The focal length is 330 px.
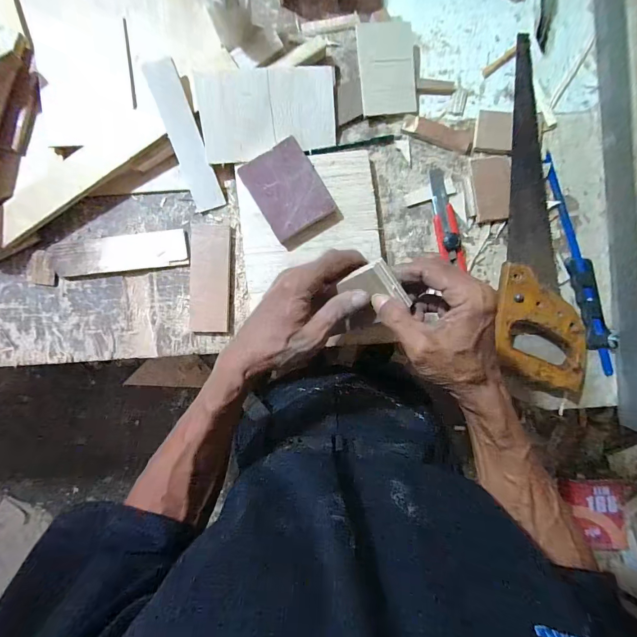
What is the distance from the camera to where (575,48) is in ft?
1.453

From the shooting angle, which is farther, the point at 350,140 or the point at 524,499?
the point at 350,140

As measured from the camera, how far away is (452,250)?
0.428 metres

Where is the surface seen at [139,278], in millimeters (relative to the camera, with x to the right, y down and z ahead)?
(-234, -52, 436)

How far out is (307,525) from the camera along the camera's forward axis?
25.5 cm

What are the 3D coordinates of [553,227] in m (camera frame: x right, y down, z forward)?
(0.311, -0.120, 0.440)

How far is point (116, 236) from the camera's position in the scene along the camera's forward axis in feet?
1.425

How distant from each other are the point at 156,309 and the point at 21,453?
1522 mm

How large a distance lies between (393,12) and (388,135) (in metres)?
0.164

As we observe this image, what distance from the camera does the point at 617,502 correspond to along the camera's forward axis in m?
1.176

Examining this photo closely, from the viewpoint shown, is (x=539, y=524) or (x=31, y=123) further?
(x=31, y=123)

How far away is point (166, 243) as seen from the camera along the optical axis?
1.424 feet

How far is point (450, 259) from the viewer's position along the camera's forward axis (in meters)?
0.432

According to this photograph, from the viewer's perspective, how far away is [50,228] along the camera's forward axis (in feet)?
1.404

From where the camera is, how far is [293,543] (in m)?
0.246

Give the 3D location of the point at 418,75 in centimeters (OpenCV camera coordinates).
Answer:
(13.1, -31.9, 43.7)

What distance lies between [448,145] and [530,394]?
34.9cm

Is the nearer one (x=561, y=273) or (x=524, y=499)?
(x=524, y=499)

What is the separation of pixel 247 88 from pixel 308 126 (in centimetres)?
8.1

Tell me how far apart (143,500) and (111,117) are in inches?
17.74

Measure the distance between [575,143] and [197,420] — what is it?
0.573 m
